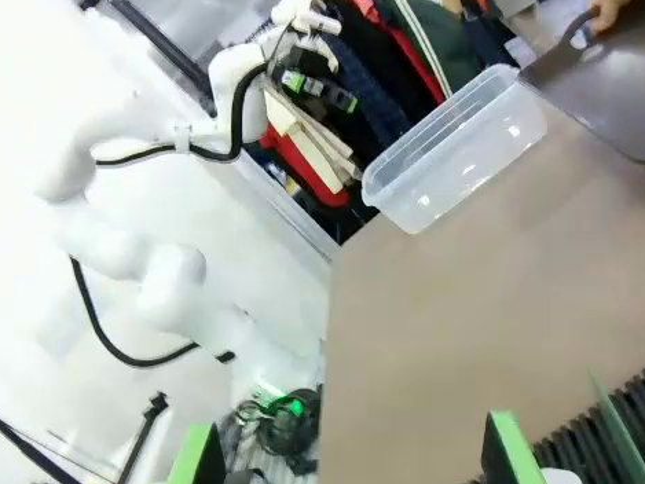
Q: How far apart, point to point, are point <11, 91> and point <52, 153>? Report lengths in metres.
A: 1.4m.
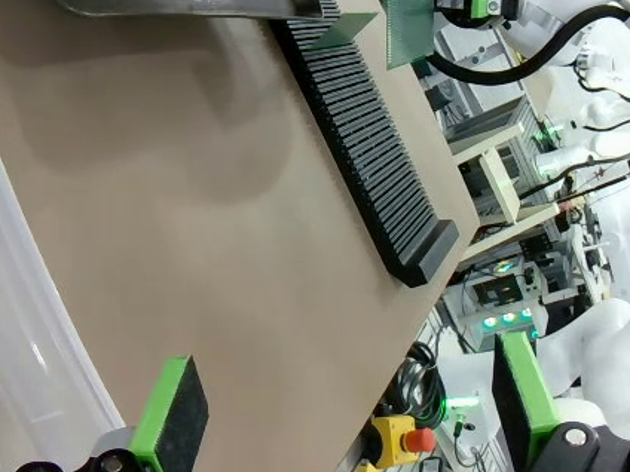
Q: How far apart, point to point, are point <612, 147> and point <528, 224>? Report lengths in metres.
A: 0.9m.
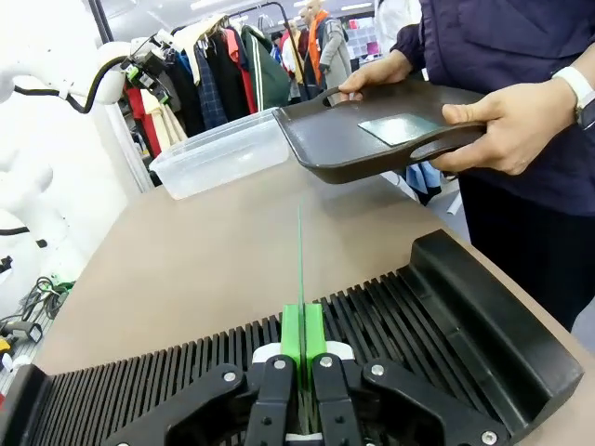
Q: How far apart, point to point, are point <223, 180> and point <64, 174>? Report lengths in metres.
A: 1.6m.
